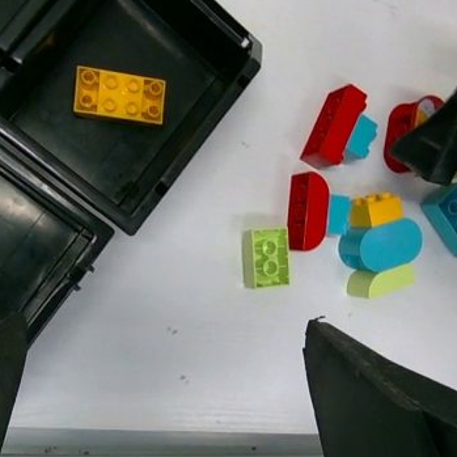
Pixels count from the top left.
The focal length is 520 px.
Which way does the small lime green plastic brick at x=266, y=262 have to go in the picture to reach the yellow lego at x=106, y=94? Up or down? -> up
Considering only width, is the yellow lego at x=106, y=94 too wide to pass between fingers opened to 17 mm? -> yes
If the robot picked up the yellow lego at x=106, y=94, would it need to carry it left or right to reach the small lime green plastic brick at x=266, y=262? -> right
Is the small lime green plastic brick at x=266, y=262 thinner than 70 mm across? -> yes
